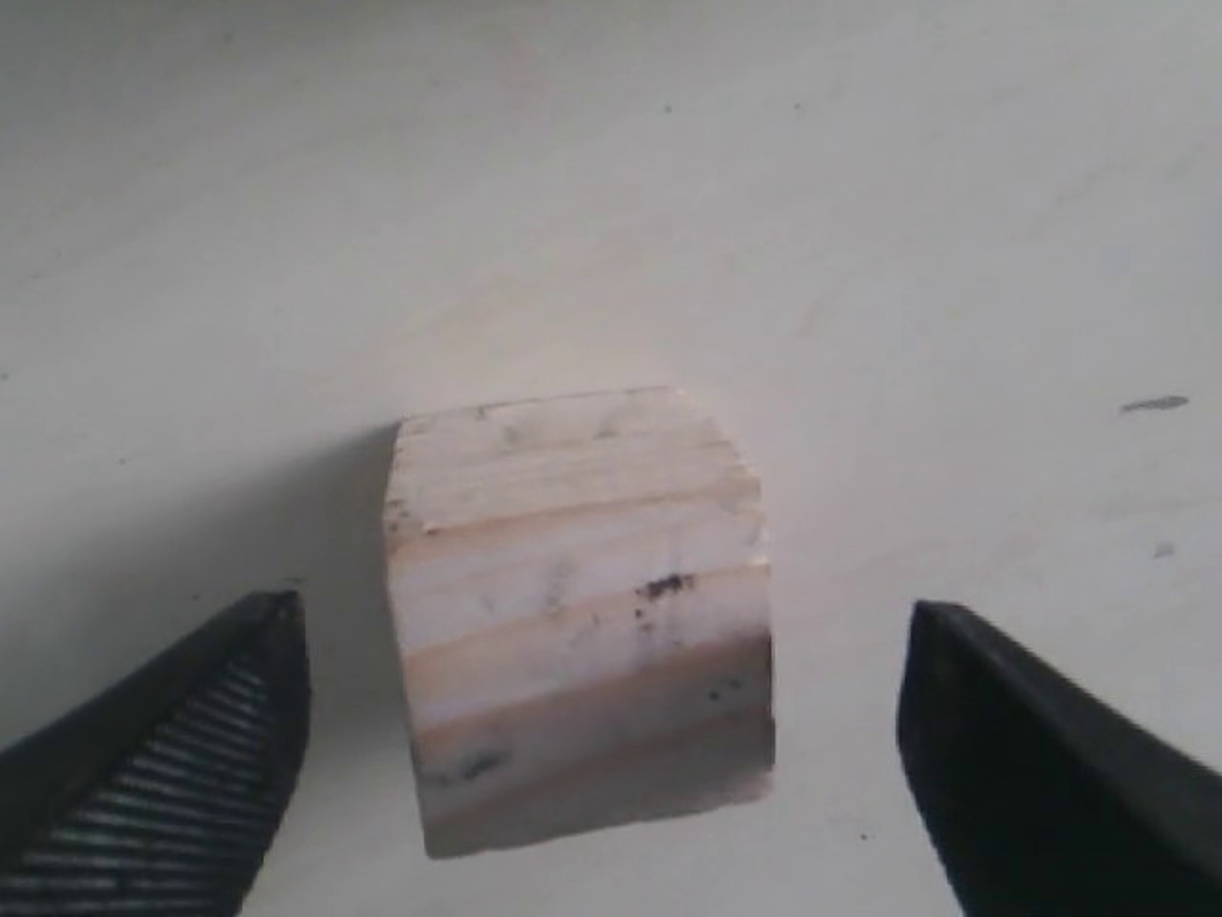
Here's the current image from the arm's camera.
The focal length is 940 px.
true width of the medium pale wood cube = 5cm
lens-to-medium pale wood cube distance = 12cm
